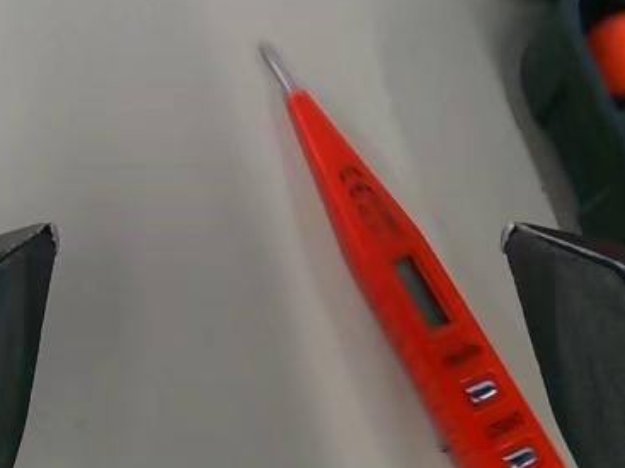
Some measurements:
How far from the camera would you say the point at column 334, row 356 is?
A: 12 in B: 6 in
B
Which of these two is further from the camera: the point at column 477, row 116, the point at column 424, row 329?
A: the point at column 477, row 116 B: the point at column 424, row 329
A
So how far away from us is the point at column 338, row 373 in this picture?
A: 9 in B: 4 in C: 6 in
C
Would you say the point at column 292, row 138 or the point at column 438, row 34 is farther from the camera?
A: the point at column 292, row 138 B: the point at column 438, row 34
B
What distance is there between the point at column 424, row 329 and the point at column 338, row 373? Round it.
1 in
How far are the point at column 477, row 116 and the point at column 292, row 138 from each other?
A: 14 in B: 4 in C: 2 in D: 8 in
C
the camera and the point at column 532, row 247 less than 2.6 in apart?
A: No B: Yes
A
